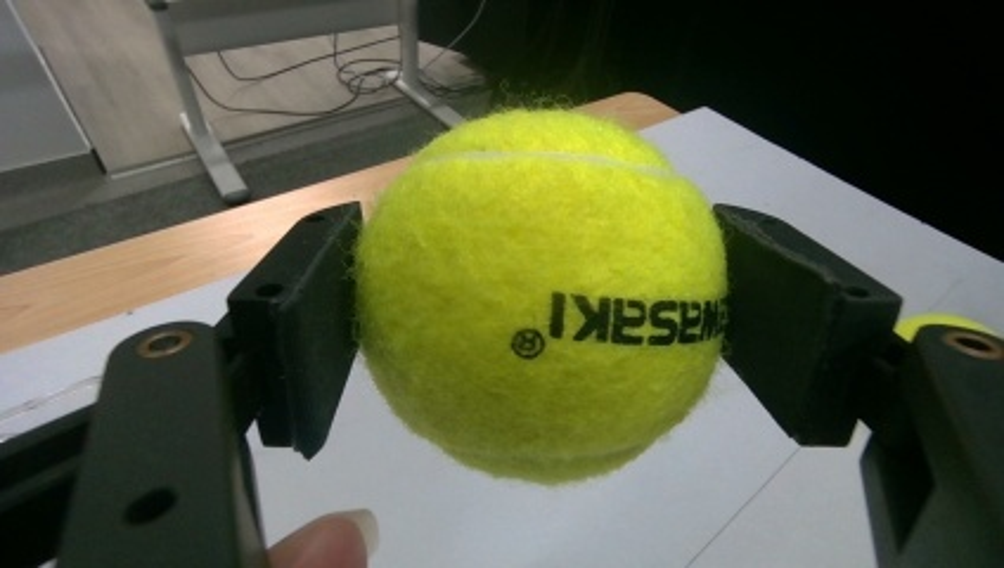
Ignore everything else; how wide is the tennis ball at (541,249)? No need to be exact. 7 cm
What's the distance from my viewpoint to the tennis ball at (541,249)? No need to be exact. 8 cm
